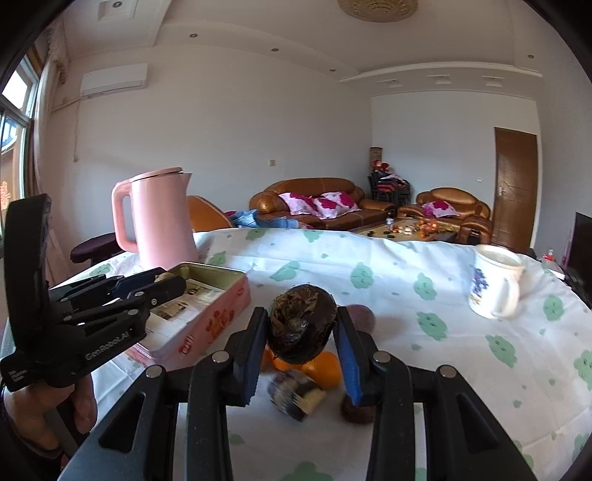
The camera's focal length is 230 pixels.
[INFO] lens-to-oranges at (326, 370) distance: 0.6 feet
[INFO] depth to the surface at (376, 255): 1.4 feet
[INFO] the dark husky fruit at (300, 326) distance from lens: 0.3 feet
[INFO] true distance the dark husky fruit at (300, 326) to the oranges at (326, 370): 0.4 feet
[INFO] true distance the surface at (441, 159) to the surface at (472, 203): 3.5 feet
[INFO] depth reading for the surface at (298, 213): 8.2 feet
[INFO] dist the surface at (376, 255) to the surface at (471, 241): 9.7 feet
[INFO] the surface at (318, 187) ↔ the surface at (298, 213) distance: 3.0 feet
